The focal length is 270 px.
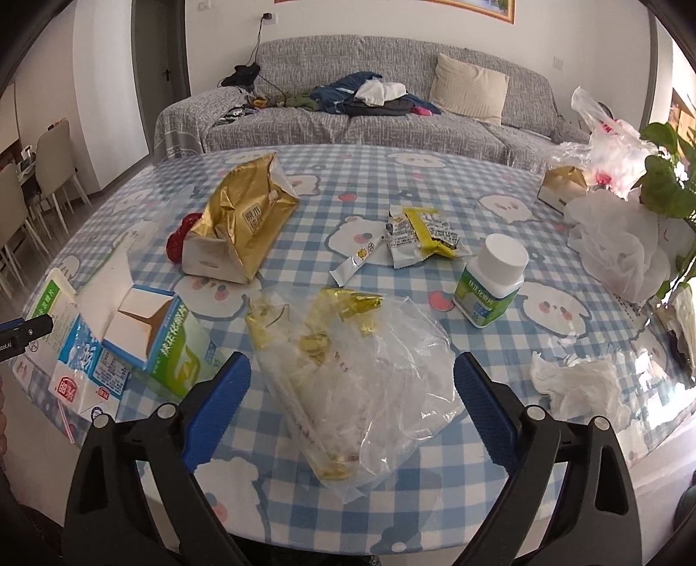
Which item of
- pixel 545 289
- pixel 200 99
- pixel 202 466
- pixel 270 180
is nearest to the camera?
pixel 202 466

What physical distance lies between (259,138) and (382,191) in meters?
0.849

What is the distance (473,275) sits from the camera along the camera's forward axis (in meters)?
0.188

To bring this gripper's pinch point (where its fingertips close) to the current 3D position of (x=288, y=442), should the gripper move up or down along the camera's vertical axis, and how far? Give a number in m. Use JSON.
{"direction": "down", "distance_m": 0.062}

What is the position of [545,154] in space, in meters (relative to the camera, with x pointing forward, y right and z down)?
(0.354, 0.346, -0.234)

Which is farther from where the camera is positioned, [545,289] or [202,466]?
[545,289]

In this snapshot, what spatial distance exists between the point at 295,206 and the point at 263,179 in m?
0.065

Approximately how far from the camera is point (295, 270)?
24.7cm

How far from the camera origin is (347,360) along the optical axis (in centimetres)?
12.0

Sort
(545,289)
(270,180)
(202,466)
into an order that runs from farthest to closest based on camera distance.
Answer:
(270,180)
(545,289)
(202,466)

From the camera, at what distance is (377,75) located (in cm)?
101.0

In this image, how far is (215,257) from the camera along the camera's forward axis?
0.204 metres

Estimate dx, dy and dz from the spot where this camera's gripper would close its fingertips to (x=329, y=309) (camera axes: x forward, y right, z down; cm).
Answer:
(1.1, -1.4, -2.3)

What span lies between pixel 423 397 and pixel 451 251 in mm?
170

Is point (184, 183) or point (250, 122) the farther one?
point (250, 122)

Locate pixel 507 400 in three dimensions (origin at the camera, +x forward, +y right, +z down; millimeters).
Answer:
(72, 51, 39)

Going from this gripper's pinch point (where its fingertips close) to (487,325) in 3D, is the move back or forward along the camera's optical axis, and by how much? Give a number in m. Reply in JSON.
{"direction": "forward", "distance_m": 0.079}

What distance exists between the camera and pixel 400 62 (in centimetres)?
112.9

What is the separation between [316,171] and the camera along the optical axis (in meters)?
0.405

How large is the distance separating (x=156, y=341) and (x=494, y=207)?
1.376 ft

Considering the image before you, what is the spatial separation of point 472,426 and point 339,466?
0.099 m

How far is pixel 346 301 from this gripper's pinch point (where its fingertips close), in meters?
0.030

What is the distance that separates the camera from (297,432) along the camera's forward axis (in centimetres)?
11.2

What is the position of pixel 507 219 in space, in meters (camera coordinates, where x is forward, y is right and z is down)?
(0.331, 0.218, -0.091)

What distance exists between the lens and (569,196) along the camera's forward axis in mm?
340

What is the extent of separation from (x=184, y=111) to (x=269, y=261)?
3.713ft

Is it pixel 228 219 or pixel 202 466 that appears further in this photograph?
pixel 228 219
